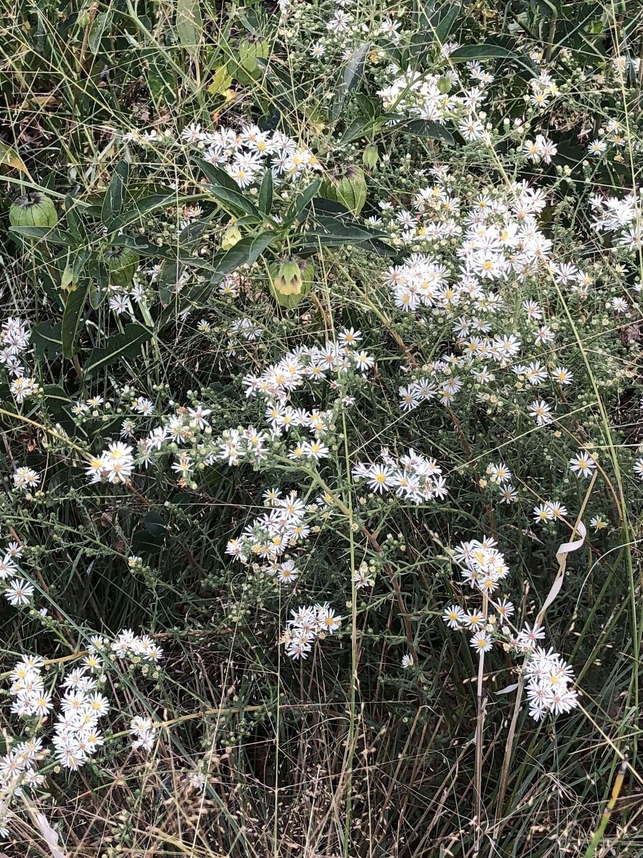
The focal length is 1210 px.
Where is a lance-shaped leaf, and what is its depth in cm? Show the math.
Position in the image: (73, 318)
Edges: (64, 356), (83, 277)
Size in the image = sqrt((83 - 64)^2 + (356 - 277)^2) = 81 px
Real size: about 4.8 cm
Depth = focal length * real size / size in the image = 1210 * 4.8 / 81 = 71.7 cm
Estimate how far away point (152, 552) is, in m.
0.76
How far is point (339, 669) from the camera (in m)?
0.72
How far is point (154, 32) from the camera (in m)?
0.84
